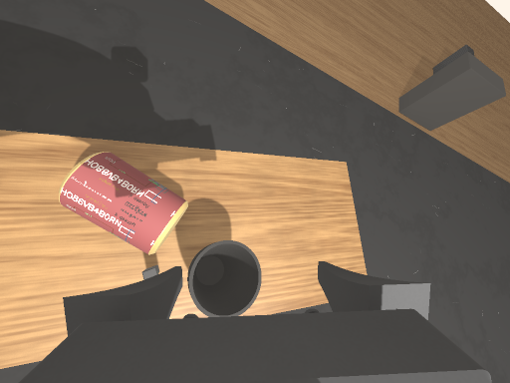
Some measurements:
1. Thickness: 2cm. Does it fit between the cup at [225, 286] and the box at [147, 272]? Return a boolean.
True
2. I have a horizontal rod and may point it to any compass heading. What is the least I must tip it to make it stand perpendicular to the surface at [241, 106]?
90°
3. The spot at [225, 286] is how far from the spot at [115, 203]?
16cm
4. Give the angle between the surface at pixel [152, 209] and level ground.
5°
